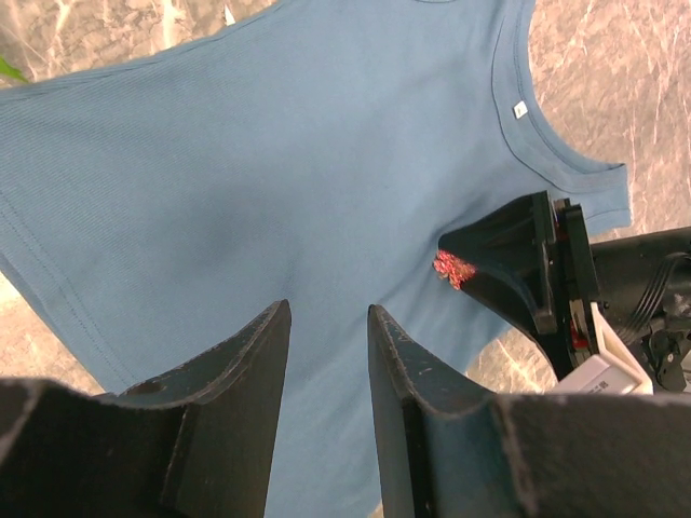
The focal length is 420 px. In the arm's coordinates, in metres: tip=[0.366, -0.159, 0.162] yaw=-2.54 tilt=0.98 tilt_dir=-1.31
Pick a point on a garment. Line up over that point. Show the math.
Garment: at (270, 162)
Spot straight below the gripper: (238, 291)
Offset right in the image ~ 0.020 m
Offset up in the image ~ 0.088 m
Image right, in the arm's axes = (cos(yaw), sin(yaw)) = (cos(-2.54), sin(-2.54)) = (-0.824, -0.566)
Image up, in the arm's axes = (-sin(yaw), cos(yaw)) = (0.566, -0.824)
Move = offset right * image right + offset up * image up = 0.020 * (-0.824, -0.566) + 0.088 * (0.566, -0.824) = (0.033, -0.084) m
Goal = tip + move = (0.366, -0.159) + (0.033, -0.084) = (0.399, -0.243) m
Length of the move = sqrt(0.033**2 + (-0.084)**2) = 0.090 m
Lined up before moving (within 0.02 m)? 0.090 >= 0.02, so no
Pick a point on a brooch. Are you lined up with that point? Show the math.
Brooch: at (455, 269)
Spot straight below the gripper: (238, 291)
Offset right in the image ~ 0.177 m
Offset up in the image ~ 0.016 m
Image right, in the arm's axes = (cos(yaw), sin(yaw)) = (cos(-2.54), sin(-2.54)) = (-0.824, -0.566)
Image up, in the arm's axes = (-sin(yaw), cos(yaw)) = (0.566, -0.824)
Move = offset right * image right + offset up * image up = 0.177 * (-0.824, -0.566) + 0.016 * (0.566, -0.824) = (-0.137, -0.113) m
Goal = tip + move = (0.366, -0.159) + (-0.137, -0.113) = (0.229, -0.272) m
Length of the move = sqrt((-0.137)**2 + (-0.113)**2) = 0.178 m
Lined up (within 0.02 m)? 0.178 >= 0.02, so no
